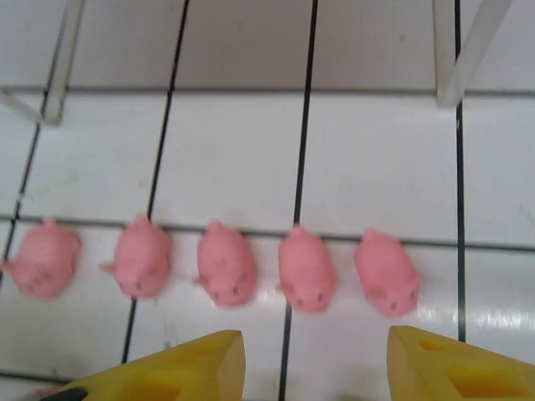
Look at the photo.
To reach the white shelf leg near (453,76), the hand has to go right.
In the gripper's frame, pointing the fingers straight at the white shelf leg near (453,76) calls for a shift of 8.3 centimetres to the right and 4.3 centimetres up.
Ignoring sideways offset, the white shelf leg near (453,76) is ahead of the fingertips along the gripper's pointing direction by 16.3 centimetres.
